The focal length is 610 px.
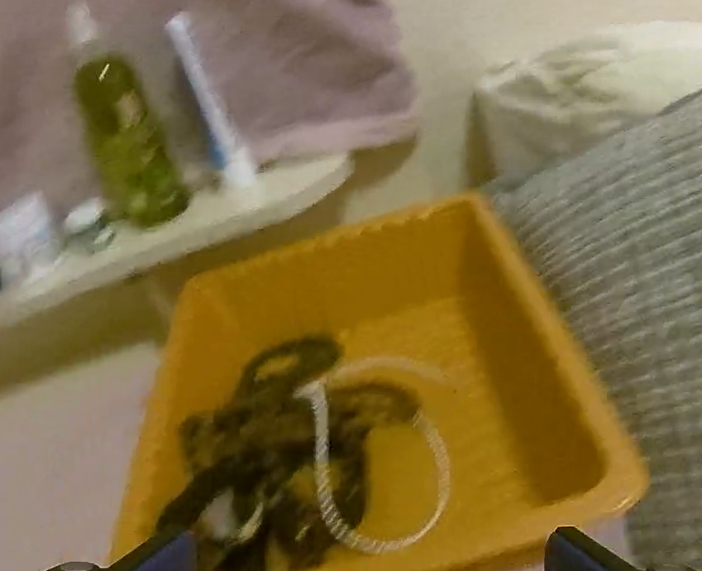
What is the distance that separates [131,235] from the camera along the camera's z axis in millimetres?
450

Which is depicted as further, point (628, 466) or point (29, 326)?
point (29, 326)

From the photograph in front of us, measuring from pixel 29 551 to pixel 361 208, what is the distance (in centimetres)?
35.8

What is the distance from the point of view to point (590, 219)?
31.8 cm

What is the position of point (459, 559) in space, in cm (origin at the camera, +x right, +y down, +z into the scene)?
(3.5, 8.8, 18.6)

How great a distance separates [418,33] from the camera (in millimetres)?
473

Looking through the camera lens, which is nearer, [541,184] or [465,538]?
[465,538]

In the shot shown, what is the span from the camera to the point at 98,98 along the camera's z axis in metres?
0.40

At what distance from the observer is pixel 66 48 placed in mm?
407

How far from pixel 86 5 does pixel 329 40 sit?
18.0 centimetres

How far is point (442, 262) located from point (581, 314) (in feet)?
0.38

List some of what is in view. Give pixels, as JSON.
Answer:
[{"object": "pale looped chain", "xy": [414, 452]}, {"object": "dark necklaces", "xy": [274, 410]}]

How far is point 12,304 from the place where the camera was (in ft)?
1.40

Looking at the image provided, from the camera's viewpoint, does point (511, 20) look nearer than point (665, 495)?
No

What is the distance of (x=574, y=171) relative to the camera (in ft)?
1.15

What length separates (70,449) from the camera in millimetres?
401

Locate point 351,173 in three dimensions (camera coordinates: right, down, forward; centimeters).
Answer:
(0.0, -8.1, 44.3)

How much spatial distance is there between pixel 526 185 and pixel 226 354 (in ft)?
0.74
